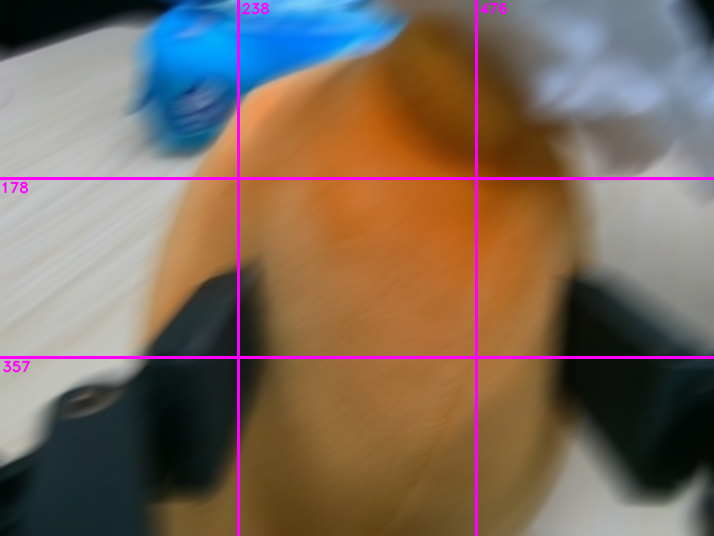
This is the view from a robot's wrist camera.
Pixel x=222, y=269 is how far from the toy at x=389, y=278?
1.4 inches
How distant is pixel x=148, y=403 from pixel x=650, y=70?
3.8 inches
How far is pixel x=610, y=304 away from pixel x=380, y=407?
1.7 inches
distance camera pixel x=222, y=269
3.9 inches
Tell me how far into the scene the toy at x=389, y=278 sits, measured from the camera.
3.2 inches
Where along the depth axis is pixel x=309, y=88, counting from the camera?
3.8 inches
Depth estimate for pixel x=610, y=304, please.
3.2 inches
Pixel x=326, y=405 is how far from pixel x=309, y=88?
2.4 inches
